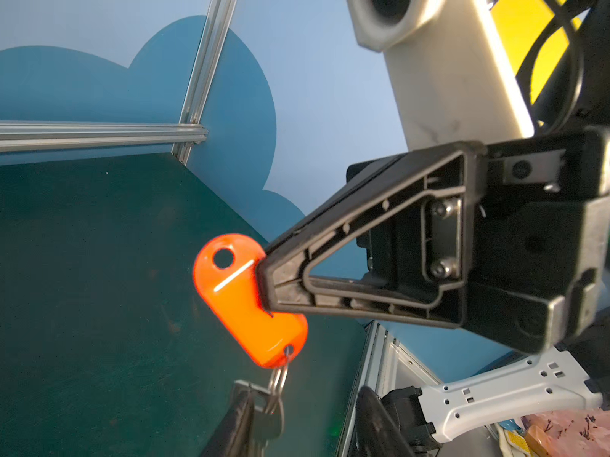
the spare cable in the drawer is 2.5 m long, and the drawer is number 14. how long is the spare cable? 2.5 m
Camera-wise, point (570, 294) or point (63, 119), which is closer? Point (570, 294).
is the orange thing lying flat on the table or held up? held up in the air
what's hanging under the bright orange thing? a metal ring with a silvery metal piece on it is hanging under it.
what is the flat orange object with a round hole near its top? it's a plastic key tag.
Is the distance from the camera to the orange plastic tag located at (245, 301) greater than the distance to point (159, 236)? No.
